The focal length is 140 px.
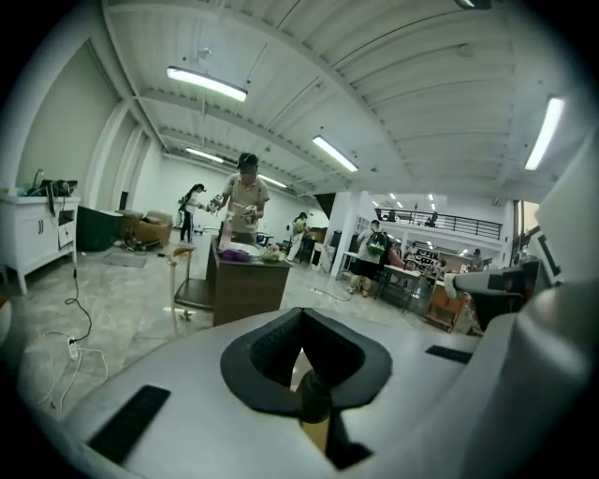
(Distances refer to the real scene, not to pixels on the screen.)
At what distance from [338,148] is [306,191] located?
2.554 meters

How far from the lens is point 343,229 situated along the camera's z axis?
3.905m

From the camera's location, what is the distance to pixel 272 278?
0.894 meters

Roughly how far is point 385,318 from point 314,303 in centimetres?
120.5

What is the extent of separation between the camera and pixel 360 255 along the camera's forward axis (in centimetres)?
272.6

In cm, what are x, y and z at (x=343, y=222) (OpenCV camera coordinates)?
(136.1, -53.6, 434.6)

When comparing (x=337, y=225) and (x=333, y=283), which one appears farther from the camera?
(x=337, y=225)

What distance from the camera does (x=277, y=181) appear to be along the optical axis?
182.46 inches

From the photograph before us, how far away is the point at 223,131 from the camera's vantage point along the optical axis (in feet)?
8.564

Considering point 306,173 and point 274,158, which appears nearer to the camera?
point 274,158

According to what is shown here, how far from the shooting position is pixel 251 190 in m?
1.405

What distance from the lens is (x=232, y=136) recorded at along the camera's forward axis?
2.808 meters

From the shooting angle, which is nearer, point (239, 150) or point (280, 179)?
point (239, 150)

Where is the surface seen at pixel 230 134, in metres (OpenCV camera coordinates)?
(-1.652, -2.507, 2.715)

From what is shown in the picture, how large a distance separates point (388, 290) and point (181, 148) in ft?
23.346

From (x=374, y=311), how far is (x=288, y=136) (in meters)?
3.731

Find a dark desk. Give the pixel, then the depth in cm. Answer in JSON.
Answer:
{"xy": [245, 281], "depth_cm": 78.3}

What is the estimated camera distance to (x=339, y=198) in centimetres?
454.6
